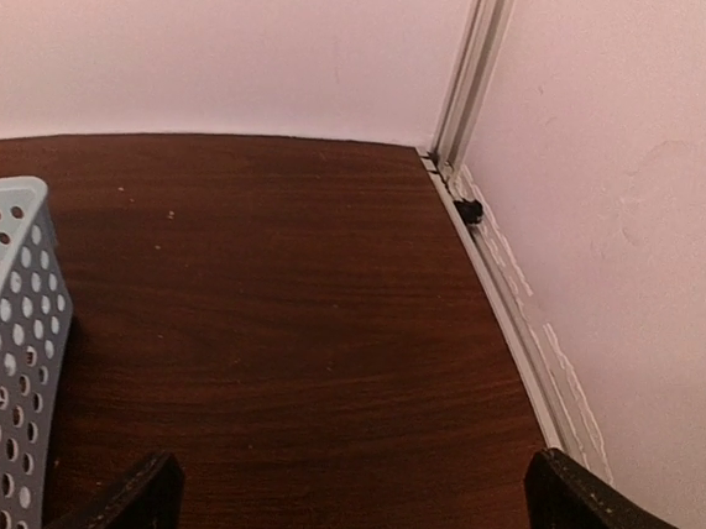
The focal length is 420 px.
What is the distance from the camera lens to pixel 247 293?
24.6 centimetres

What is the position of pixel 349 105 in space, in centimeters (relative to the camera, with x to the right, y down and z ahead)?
(-0.4, -16.6, 41.9)

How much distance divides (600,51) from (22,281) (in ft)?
1.20

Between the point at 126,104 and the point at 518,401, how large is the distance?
44.0 centimetres

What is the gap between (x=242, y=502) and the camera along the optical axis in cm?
15.8

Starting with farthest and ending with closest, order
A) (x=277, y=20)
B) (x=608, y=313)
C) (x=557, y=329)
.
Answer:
1. (x=277, y=20)
2. (x=557, y=329)
3. (x=608, y=313)

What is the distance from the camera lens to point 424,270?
0.946 feet

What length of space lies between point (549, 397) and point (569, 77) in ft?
0.78

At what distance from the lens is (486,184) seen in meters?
0.41

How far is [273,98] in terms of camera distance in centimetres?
40.1

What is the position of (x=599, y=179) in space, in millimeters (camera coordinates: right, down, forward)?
(169, -57, 250)

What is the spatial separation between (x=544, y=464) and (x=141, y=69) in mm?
442

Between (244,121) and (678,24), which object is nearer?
(678,24)

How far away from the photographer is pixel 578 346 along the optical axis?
26.5 centimetres

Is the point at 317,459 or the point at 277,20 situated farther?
the point at 277,20

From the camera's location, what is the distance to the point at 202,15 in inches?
12.92

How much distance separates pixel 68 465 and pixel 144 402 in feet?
0.17

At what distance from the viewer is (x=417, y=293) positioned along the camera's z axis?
0.888ft

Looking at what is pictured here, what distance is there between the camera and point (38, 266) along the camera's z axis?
15.8 cm

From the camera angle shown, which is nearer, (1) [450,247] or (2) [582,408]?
(2) [582,408]

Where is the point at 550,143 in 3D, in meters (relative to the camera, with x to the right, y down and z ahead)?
(0.158, -0.096, 0.301)

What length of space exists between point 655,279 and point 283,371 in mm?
218

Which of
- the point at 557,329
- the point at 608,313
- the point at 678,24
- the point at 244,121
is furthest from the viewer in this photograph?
the point at 244,121
